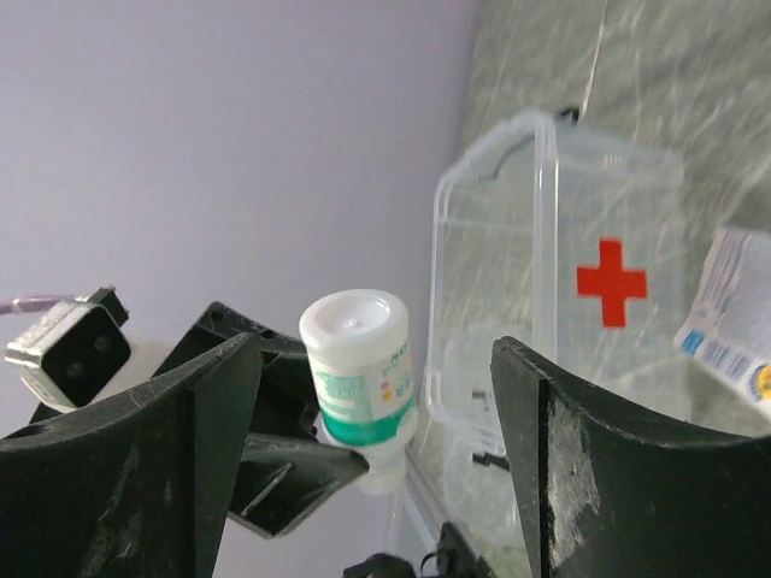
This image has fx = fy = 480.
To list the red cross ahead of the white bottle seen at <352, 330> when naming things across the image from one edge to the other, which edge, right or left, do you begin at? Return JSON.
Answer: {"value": "right"}
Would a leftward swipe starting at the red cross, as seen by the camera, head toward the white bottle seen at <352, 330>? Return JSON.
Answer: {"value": "yes"}
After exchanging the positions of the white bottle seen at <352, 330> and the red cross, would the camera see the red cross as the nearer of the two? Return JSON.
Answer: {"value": "yes"}
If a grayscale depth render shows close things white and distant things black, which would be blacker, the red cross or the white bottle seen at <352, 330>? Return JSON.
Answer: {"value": "the red cross"}
